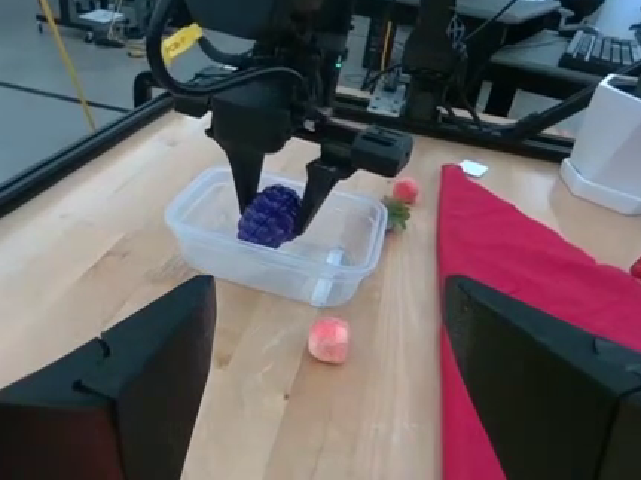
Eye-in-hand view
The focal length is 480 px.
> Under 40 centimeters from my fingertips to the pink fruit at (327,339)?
yep
